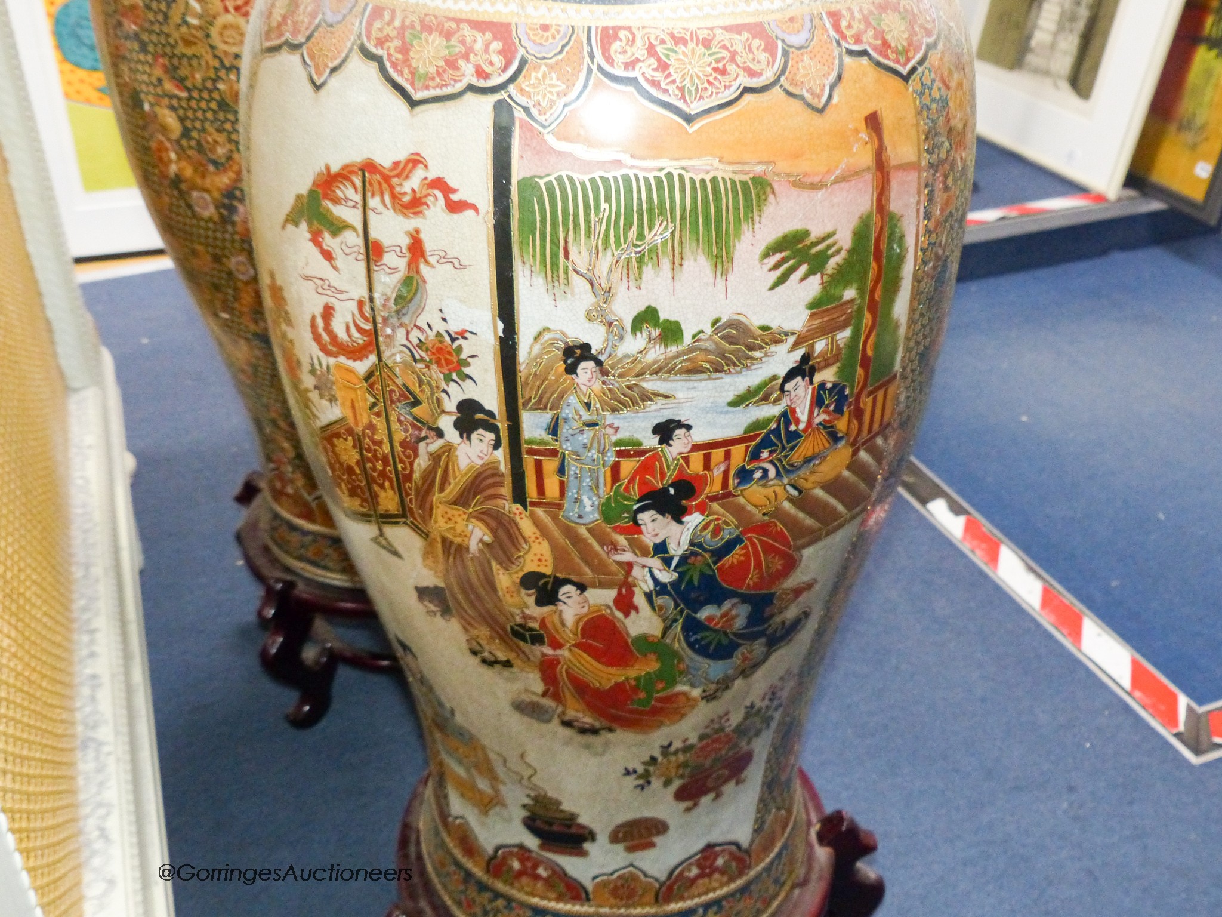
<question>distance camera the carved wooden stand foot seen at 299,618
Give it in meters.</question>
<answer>1.59</answer>
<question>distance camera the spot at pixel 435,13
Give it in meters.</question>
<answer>0.90</answer>
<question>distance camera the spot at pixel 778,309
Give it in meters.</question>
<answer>0.92</answer>
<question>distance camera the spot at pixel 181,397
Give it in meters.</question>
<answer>2.16</answer>
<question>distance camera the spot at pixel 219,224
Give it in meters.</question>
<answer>1.33</answer>
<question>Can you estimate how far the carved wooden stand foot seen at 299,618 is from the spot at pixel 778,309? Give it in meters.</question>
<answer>0.79</answer>
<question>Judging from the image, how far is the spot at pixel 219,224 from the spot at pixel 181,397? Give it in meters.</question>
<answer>0.87</answer>
